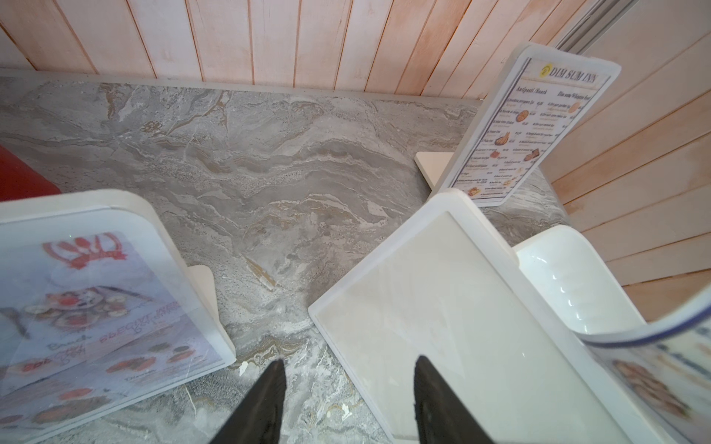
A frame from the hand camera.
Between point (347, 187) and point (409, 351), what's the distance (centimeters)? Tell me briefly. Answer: I get 23.6 centimeters.
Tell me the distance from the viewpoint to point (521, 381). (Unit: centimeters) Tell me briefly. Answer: 14.5 centimeters from the camera.
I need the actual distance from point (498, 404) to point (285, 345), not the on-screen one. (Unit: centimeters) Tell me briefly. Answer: 20.3 centimeters
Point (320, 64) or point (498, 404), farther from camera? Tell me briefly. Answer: Point (320, 64) is further.
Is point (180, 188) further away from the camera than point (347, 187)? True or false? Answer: false
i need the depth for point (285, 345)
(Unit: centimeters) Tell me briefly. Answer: Close to 27.5 centimeters.
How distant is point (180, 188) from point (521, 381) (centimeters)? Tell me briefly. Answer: roughly 37.1 centimeters
